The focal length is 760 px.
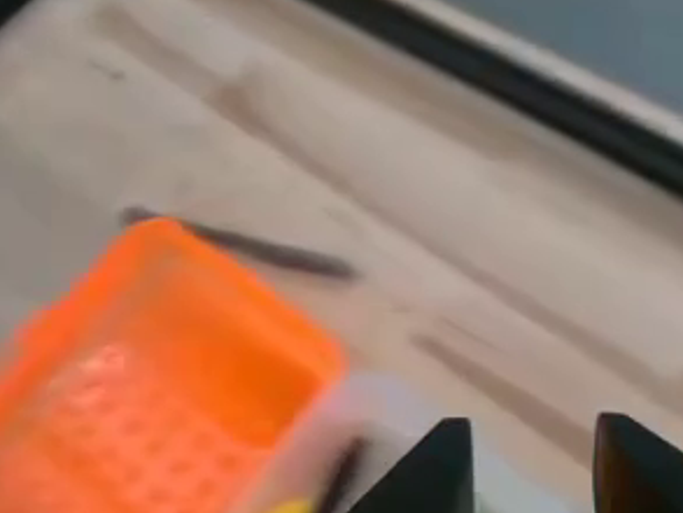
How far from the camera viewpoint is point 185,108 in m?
0.505

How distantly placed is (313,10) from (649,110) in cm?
23.4

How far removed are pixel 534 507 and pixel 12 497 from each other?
0.832 ft

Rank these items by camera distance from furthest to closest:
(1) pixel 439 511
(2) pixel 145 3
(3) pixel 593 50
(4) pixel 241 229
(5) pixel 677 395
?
(3) pixel 593 50, (2) pixel 145 3, (4) pixel 241 229, (5) pixel 677 395, (1) pixel 439 511

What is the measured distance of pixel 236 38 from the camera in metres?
0.523

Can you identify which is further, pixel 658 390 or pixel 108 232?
pixel 108 232

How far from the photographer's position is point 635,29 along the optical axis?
1.538m

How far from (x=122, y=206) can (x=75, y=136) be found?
0.073m

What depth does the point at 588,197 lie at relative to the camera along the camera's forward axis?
15.34 inches

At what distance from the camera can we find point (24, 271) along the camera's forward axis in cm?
47.6

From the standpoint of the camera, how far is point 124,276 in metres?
0.400

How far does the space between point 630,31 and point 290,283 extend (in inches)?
54.09

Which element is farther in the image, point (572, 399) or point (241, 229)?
point (241, 229)

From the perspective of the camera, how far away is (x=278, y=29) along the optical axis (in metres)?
0.517

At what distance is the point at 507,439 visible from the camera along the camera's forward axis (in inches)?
13.41

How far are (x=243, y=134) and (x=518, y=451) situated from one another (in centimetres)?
25.8

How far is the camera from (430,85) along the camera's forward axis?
0.457m

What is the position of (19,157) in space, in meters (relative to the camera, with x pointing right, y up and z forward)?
(-0.203, 0.062, 0.524)

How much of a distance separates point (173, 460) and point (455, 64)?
0.271m

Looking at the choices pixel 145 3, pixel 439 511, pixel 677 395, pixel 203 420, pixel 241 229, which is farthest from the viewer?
pixel 145 3

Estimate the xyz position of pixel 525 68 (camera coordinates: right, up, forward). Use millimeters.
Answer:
(105, 106, 427)

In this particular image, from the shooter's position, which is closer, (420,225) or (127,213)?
(420,225)

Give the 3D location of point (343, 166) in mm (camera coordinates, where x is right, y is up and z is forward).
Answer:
(3, 51, 446)
